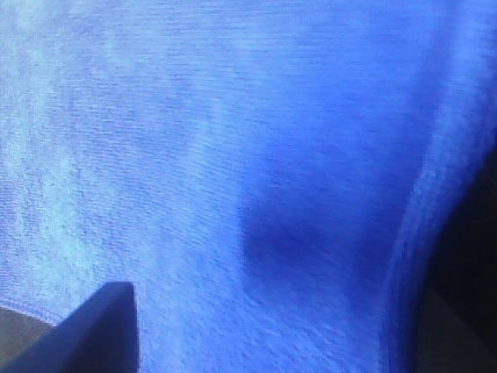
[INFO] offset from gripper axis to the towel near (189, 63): Left 1.7 centimetres, up 4.8 centimetres.
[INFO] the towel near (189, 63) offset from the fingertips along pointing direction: 2.7 centimetres.
